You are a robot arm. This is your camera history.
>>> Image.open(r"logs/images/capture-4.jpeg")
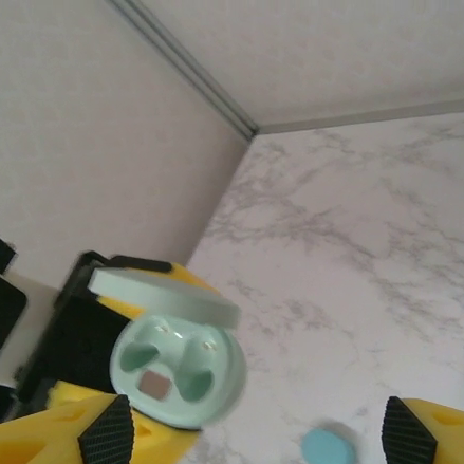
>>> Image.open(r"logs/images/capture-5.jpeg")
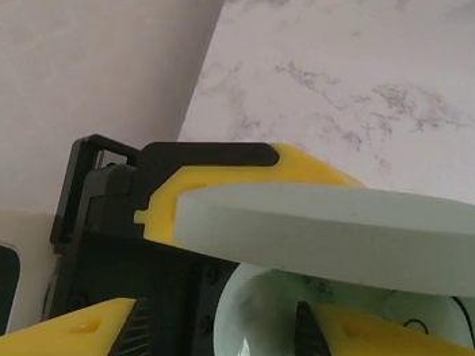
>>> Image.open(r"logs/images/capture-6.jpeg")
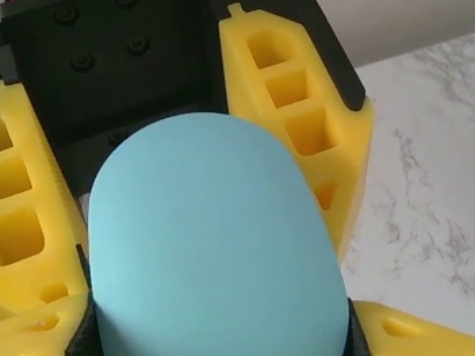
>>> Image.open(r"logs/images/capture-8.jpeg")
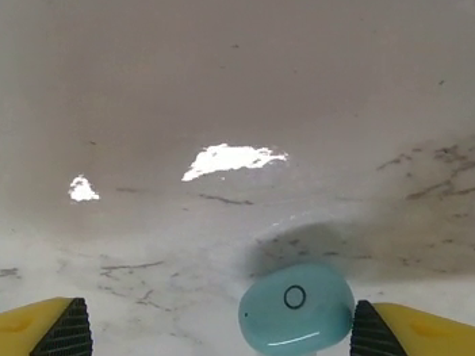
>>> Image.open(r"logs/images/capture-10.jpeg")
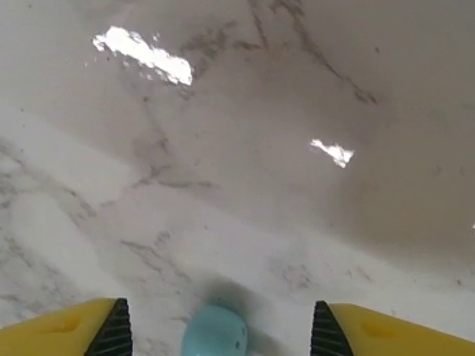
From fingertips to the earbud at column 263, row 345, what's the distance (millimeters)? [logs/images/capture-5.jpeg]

14 mm.

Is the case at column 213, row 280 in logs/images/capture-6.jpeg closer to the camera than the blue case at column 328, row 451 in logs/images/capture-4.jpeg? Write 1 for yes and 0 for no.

1

